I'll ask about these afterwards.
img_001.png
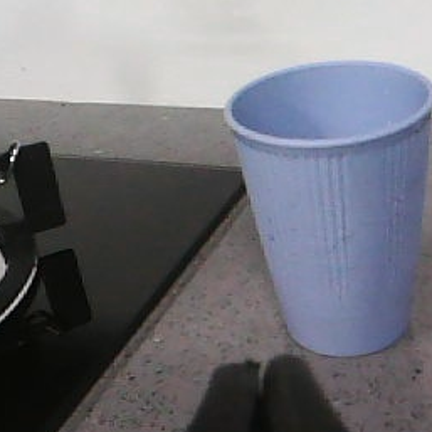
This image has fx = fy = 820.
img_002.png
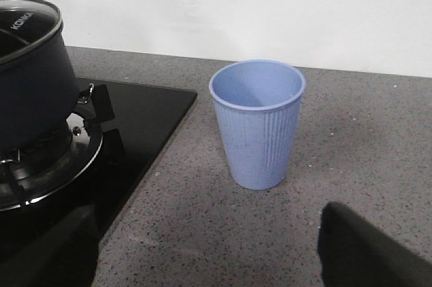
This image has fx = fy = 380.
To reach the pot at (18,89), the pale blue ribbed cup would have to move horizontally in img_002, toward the left.
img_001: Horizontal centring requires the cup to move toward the left.
